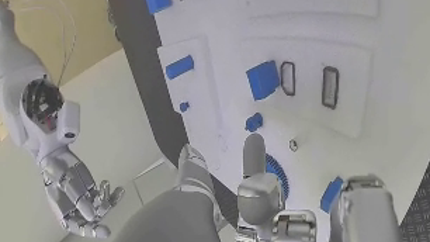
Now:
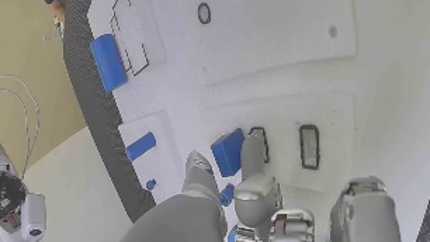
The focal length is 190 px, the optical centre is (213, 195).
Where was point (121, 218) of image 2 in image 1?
[148, 138]
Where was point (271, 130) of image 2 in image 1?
[300, 66]
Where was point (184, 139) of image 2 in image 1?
[222, 65]
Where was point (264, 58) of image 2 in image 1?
[300, 3]
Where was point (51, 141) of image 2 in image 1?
[84, 61]
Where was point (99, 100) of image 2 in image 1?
[140, 22]
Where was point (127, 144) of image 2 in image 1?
[164, 65]
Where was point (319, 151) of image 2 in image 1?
[338, 92]
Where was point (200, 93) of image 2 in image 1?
[241, 24]
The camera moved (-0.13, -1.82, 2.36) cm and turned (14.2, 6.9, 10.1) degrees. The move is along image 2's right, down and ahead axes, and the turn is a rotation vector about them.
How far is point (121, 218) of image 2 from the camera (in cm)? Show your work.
In image 1: (148, 138)
Lens distortion: too large to triangulate
Depth by eye ≈ 160.8 cm
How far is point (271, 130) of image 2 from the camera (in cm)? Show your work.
In image 1: (300, 66)
Lens distortion: too large to triangulate
Depth by eye ≈ 11.8 cm
